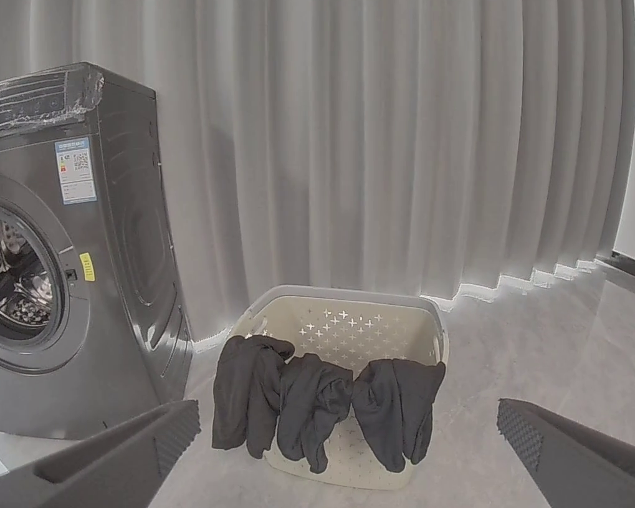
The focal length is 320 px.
Pixel <249, 119> and pixel <313, 412>: which one is nearer to the camera?
pixel <313, 412>
Can you tell me whether pixel <453, 470> or pixel <187, 186> is closer to the camera?
pixel <453, 470>
Is pixel <399, 506> less than 82 cm from the camera?
yes
